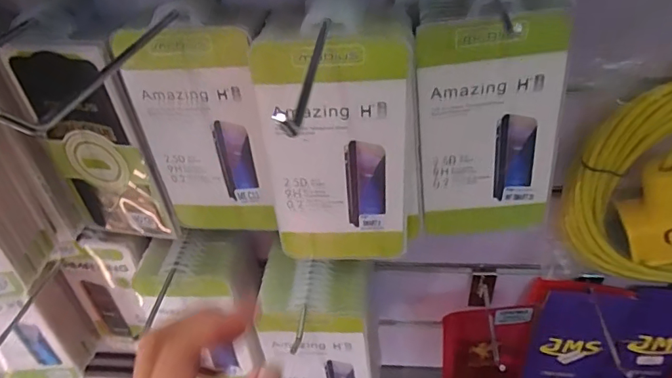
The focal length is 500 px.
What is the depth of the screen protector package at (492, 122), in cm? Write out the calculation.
Opposite edges: (492, 19), (492, 231)
True span ≈ 14.0 cm
Apparent span = 231 − 19 = 212 px
Distance = focal length × true span ÷ apparent span = 500 × 14.0 ÷ 212 = 33.0 cm
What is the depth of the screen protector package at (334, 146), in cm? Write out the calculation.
Opposite edges: (331, 34), (331, 259)
True span ≈ 14.3 cm
Apparent span = 259 − 34 = 225 px
Distance = focal length × true span ÷ apparent span = 500 × 14.3 ÷ 225 = 31.8 cm
